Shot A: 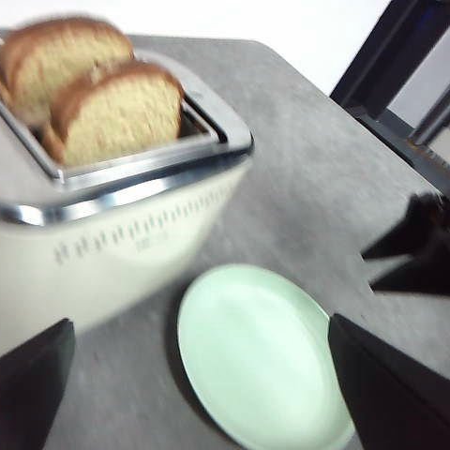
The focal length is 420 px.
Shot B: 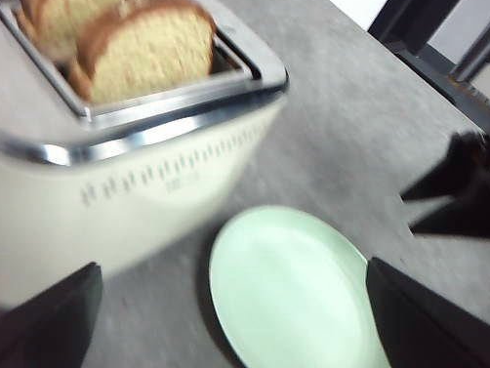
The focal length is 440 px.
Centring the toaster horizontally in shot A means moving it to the right.
